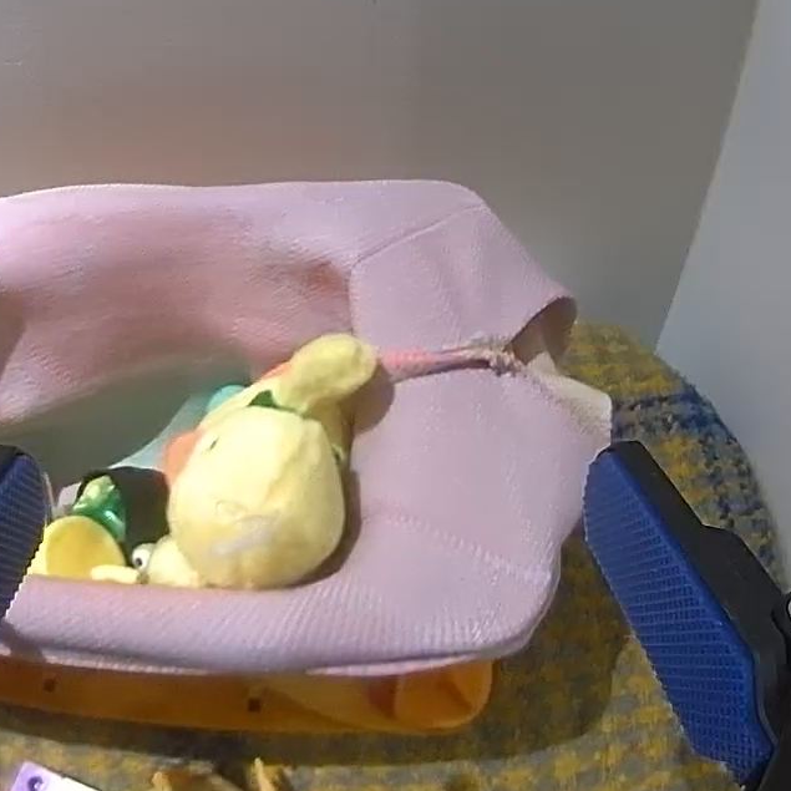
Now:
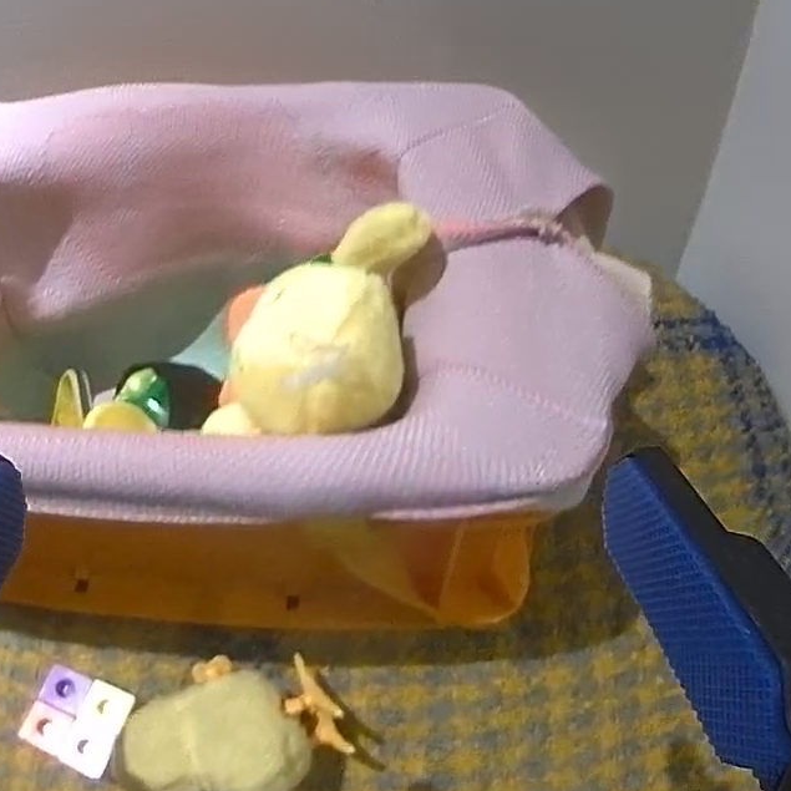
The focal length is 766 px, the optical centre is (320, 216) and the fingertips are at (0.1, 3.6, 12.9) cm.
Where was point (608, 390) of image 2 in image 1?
[555, 537]
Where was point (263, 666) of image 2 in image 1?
[226, 767]
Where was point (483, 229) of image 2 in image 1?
[432, 360]
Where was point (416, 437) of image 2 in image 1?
[351, 595]
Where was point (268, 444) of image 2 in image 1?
[206, 598]
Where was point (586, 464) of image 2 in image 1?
[524, 623]
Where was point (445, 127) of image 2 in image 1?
[399, 234]
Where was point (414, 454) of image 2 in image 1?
[347, 614]
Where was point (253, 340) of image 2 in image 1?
[187, 495]
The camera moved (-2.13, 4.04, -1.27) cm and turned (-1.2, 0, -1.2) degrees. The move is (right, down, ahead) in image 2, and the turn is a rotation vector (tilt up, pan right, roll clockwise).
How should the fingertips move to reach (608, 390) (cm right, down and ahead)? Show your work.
In image 1: (555, 537)
Lens distortion: too large to triangulate
Depth by eye ≈ 22.2 cm
Right of the camera ≈ 9.0 cm
Down from the camera ≈ 5.4 cm
From the fingertips = (right, down, depth) − fingertips = (9.0, 5.4, 22.2) − (0.1, 3.6, 12.9) = (8.9, 1.8, 9.3) cm
Between the fingers? no
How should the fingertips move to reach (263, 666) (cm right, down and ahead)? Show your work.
In image 1: (226, 767)
Lens distortion: too large to triangulate
Depth by eye ≈ 28.6 cm
Right of the camera ≈ -2.4 cm
Down from the camera ≈ 19.2 cm
From the fingertips = (right, down, depth) − fingertips = (-2.4, 19.2, 28.6) − (0.1, 3.6, 12.9) = (-2.5, 15.6, 15.7) cm
Between the fingers? no
